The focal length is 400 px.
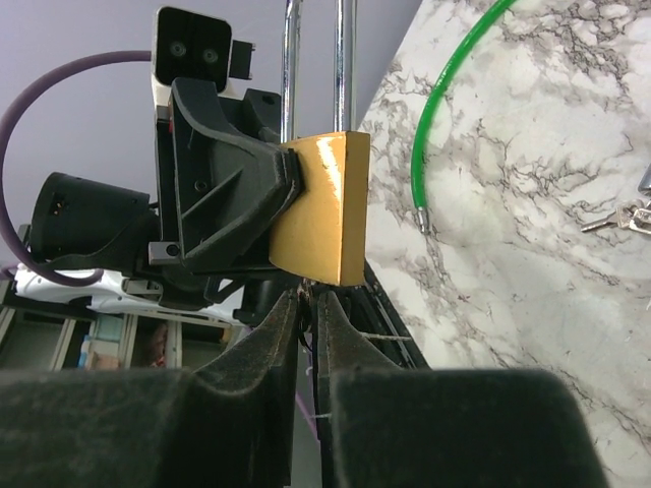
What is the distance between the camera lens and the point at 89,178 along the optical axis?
2.058 feet

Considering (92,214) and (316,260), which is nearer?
(316,260)

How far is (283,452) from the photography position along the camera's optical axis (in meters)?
0.082

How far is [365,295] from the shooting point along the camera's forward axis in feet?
1.712

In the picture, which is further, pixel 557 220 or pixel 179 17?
pixel 557 220

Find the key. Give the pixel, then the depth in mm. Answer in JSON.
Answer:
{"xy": [625, 218], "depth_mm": 265}

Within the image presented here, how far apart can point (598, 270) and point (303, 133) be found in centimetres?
51.7

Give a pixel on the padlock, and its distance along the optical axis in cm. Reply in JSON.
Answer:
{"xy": [320, 208], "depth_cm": 12.2}

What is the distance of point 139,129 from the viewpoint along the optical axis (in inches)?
23.87

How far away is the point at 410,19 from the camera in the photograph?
2.043ft

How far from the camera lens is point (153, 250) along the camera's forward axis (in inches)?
7.19

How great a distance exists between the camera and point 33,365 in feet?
7.018

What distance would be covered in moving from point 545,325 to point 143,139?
0.596m

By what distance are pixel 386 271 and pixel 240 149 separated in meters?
0.363

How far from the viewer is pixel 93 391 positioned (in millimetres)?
33

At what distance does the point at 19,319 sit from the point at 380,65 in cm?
265.6

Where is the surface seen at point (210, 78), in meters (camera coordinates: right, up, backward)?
(-0.071, 0.101, -0.237)

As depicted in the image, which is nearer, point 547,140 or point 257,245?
point 257,245

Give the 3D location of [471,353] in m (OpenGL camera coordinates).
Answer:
(0.129, -0.096, -0.358)

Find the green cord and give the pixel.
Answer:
(439, 87)
